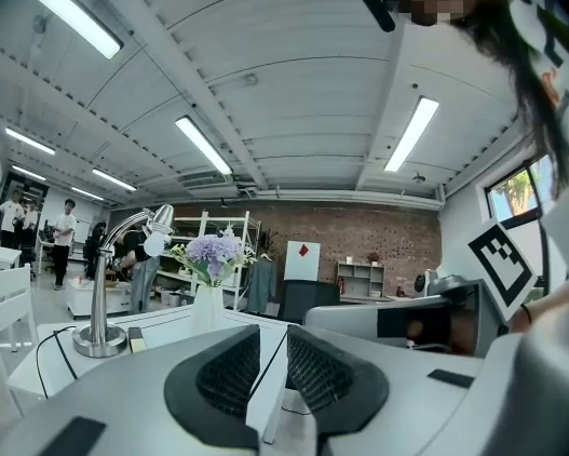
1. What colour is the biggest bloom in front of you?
The biggest bloom is purple.
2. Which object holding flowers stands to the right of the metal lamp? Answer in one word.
Vase
3. Estimate depth: the flowers @ [211, 253].
About 0.9 feet from the camera.
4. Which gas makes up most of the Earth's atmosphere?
Nitrogen
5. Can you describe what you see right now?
I see a large workshop-like room with a brick wall, shelves and several people in the background, and a metal desk lamp and a vase of flowers in front of my gripper.
